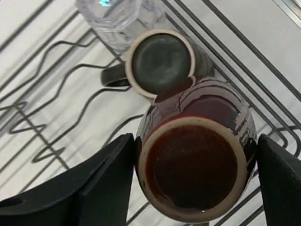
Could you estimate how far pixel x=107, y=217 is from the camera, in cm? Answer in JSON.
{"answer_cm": 10}
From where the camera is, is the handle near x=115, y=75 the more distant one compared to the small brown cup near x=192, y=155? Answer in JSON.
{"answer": true}
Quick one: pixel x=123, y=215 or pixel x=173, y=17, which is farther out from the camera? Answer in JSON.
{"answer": "pixel x=173, y=17"}
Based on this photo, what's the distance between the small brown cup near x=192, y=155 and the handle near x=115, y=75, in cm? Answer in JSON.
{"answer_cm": 16}
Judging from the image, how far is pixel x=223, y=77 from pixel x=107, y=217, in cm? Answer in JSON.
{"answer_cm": 23}
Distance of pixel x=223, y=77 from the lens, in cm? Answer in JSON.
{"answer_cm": 31}
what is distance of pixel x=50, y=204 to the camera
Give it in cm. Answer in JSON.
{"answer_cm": 7}
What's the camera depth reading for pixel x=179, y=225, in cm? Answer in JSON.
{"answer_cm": 32}
